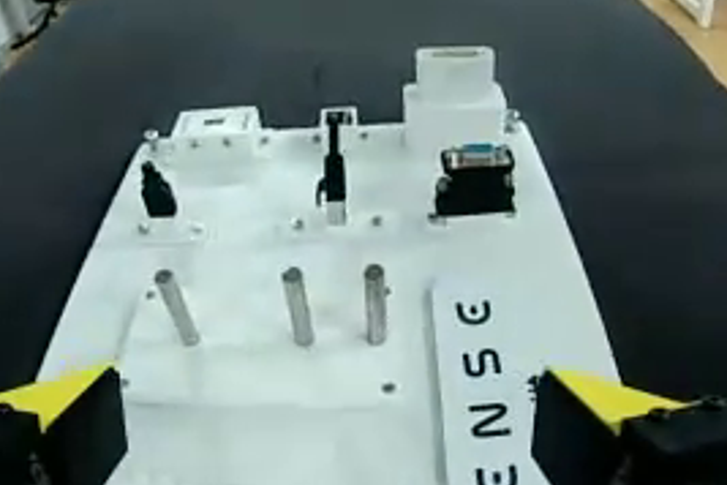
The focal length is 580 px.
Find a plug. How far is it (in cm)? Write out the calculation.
Pixel: (472, 183)
Edge pixels: (439, 179), (513, 179)
Size in the image = 513 − 439 = 74 px
Real size ≈ 3.6 cm
Distance from the camera = focal length × real size / size in the image = 580 × 3.6 / 74 = 28.2 cm
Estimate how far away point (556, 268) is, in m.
0.255
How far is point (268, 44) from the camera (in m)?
0.504
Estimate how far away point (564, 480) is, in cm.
8.9
